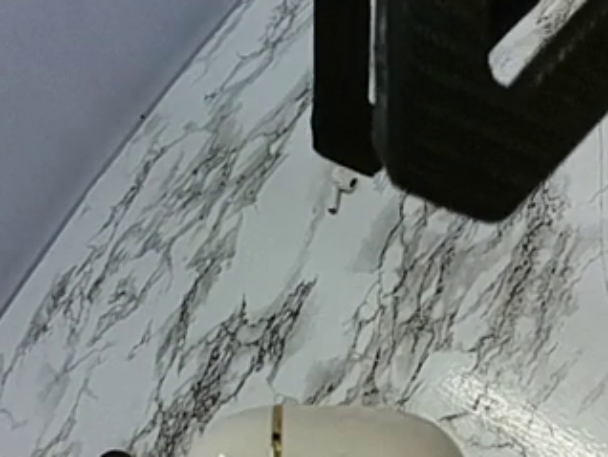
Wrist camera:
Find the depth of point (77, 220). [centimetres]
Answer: 62.6
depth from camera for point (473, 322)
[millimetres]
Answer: 344
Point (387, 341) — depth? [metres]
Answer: 0.368
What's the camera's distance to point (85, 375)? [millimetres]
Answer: 500
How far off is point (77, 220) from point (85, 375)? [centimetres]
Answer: 18.6
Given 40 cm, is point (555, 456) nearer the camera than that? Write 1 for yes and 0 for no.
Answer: 1
